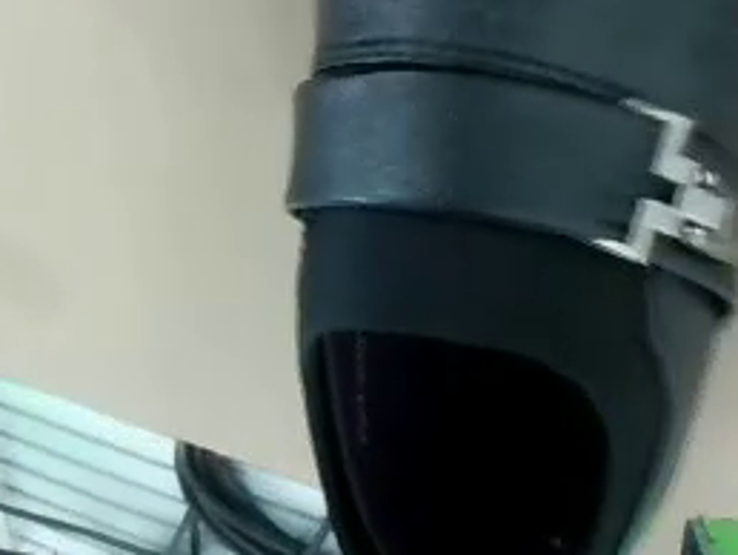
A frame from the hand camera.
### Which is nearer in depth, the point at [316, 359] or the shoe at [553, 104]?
shoe at [553, 104]

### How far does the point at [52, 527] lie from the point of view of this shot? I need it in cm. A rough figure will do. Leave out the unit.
71

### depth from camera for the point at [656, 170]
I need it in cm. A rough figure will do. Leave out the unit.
16

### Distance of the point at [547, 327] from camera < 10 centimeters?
no

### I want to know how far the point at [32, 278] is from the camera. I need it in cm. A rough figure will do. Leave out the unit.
34

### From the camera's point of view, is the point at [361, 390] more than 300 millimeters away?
no

